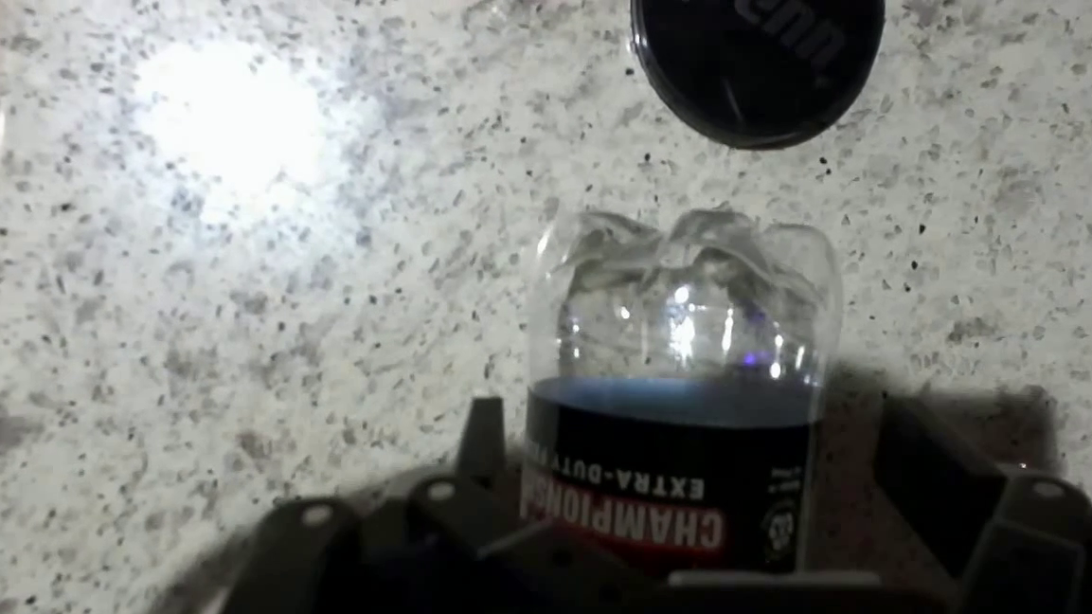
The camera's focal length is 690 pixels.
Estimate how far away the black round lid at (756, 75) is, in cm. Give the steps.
Real span ≈ 7.0 cm
Endpoints: (645, 75), (868, 75)
Apparent span = 868 − 645 = 223 px
Distance from the camera = focal length × real span / apparent span = 690 × 7.0 / 223 = 21.7 cm
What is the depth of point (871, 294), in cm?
22.8
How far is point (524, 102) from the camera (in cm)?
20.8
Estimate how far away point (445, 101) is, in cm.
20.5
